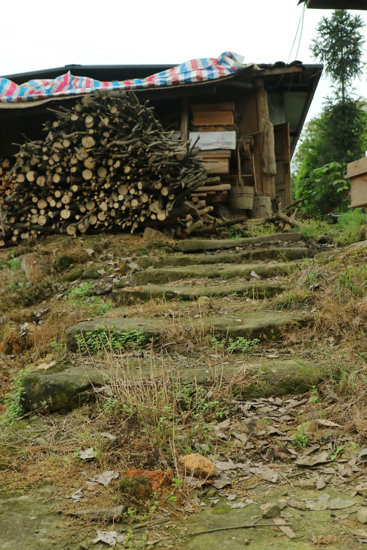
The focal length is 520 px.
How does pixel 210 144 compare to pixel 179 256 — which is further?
pixel 210 144

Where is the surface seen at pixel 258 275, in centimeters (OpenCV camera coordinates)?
(80, 1, 553)

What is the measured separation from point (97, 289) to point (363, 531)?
4493mm

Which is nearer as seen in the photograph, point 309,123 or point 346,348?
point 346,348

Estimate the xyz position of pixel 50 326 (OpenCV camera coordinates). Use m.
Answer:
(-1.36, 0.53, 5.33)

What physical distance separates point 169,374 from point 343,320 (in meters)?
1.43

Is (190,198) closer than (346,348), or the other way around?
(346,348)

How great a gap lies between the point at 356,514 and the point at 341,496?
147 millimetres

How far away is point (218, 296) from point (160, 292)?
581 millimetres

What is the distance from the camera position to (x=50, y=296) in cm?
643

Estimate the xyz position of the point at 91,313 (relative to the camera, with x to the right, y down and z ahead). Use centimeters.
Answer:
(-89, 38, 505)

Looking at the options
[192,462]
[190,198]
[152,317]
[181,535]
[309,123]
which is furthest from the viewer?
[309,123]

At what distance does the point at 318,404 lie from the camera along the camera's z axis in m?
2.86

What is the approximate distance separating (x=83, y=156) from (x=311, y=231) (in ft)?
13.0

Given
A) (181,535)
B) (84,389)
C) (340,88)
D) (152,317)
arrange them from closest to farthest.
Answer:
(181,535) → (84,389) → (152,317) → (340,88)

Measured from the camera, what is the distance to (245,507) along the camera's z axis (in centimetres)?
209

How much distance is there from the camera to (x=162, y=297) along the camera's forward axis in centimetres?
502

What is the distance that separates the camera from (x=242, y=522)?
1.97 meters

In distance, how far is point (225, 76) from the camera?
31.1 feet

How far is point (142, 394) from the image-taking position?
282 centimetres

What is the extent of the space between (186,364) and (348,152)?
70.8 ft

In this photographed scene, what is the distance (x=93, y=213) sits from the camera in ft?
25.5

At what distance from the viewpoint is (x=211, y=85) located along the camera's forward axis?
31.5ft
